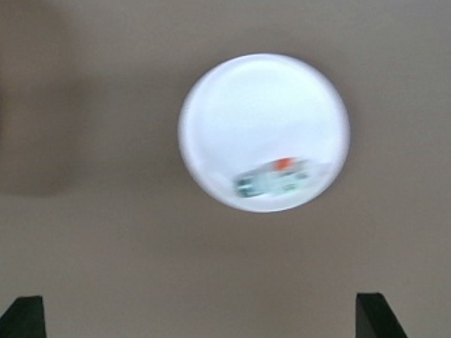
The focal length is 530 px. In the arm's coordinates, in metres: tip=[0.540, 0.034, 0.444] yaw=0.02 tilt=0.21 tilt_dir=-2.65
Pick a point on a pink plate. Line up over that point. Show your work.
Pink plate: at (263, 132)
Going straight down, the gripper lands at: (297, 83)
Error right in the picture ≈ -0.038 m
Error up in the picture ≈ -0.058 m
Picture right, in the arm's axes = (cos(yaw), sin(yaw)) = (cos(0.02), sin(0.02)) = (1.000, 0.020)
Picture up, in the arm's axes = (-sin(yaw), cos(yaw)) = (-0.020, 1.000)
Move = error right · picture right + error up · picture up = -0.038 · (1.000, 0.020) + (-0.058) · (-0.020, 1.000) = (-0.037, -0.059) m
Target = tip + move = (0.540, 0.034) + (-0.037, -0.059) = (0.503, -0.025) m
Length of the move = √((-0.037)² + (-0.059)²) = 0.070 m
Lined up already (within 0.02 m)? 0.070 ≥ 0.02, so no
